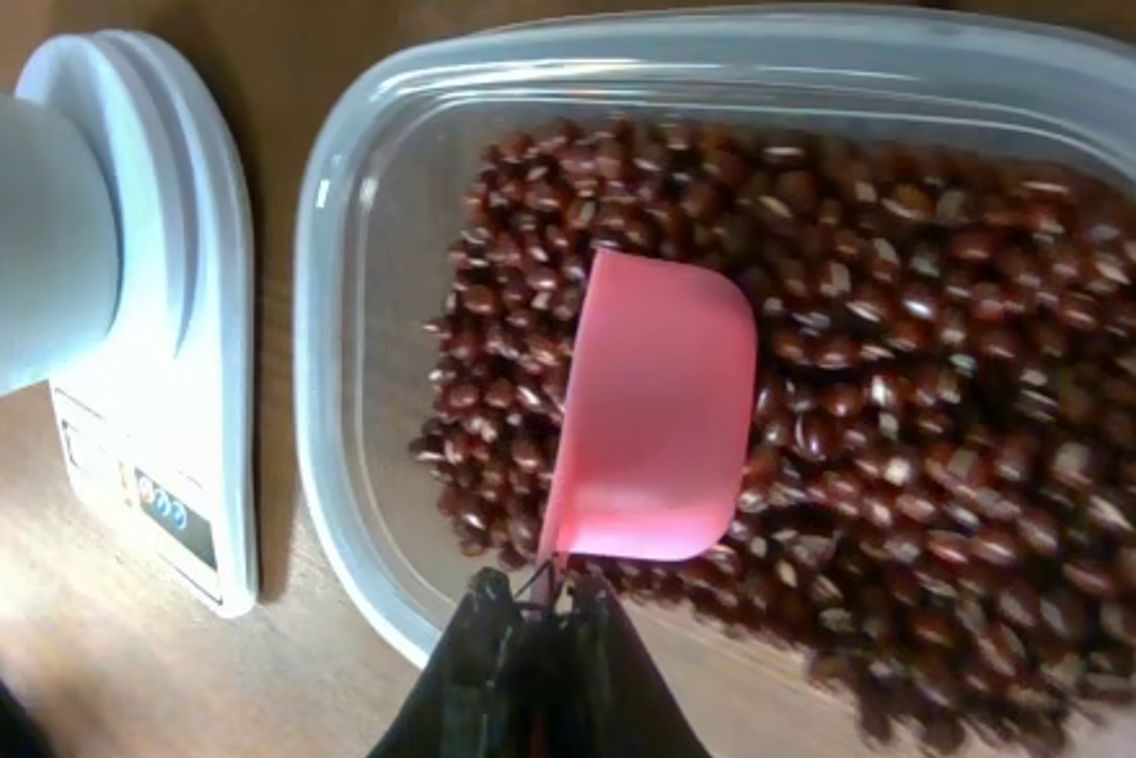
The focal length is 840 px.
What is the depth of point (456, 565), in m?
0.176
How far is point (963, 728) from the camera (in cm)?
12.6
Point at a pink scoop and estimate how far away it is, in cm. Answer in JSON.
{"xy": [658, 399], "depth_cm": 11.9}
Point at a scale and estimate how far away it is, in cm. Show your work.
Position in the image: (153, 397)
Edges: (119, 32), (181, 580)
Apparent size = √((181 − 119)² + (580 − 32)²) = 551 px
True size ≈ 22.2 cm
Distance = focal length × true size / apparent size = 840 × 22.2 / 551 = 33.8 cm
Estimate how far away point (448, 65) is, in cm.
13.9
